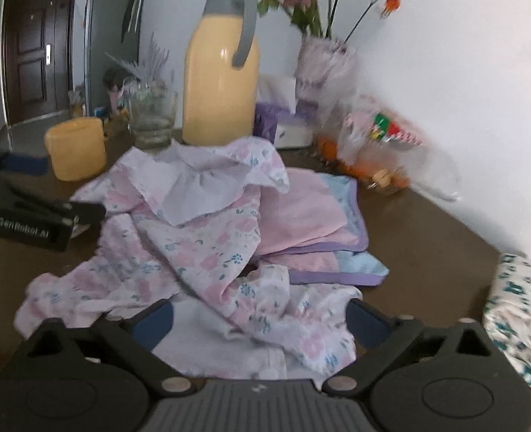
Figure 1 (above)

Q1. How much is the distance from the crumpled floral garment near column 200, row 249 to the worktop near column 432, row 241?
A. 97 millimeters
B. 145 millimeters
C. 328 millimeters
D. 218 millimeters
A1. C

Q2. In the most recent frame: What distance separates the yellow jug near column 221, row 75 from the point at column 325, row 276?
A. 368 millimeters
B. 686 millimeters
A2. A

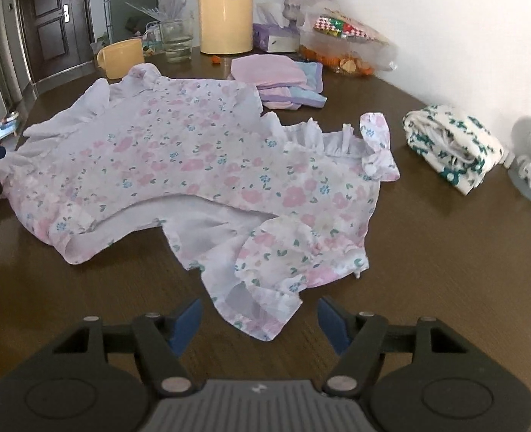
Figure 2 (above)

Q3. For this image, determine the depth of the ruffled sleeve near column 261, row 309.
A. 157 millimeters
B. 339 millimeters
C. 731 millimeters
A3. A

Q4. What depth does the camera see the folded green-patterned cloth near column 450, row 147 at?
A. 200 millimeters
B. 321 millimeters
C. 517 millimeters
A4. B

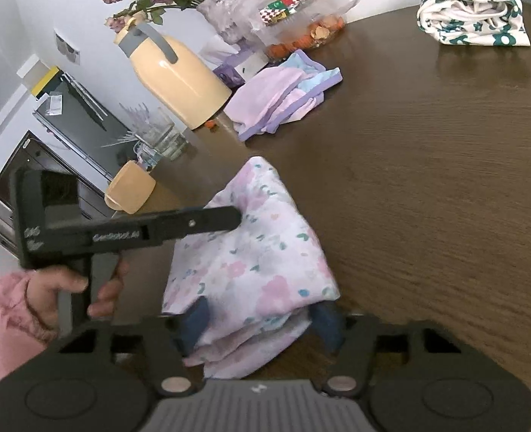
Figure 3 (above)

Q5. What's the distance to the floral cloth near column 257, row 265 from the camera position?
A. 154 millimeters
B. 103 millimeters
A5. A

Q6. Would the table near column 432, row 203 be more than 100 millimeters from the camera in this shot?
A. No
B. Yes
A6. B

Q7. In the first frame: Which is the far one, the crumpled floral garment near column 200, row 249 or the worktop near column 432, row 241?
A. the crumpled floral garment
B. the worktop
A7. B

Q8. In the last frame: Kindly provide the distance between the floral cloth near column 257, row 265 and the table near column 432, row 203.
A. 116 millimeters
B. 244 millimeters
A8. A

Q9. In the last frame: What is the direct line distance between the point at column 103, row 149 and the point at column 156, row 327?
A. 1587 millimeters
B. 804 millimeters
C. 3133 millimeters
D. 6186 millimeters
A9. C

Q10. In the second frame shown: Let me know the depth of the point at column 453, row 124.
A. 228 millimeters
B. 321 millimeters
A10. B

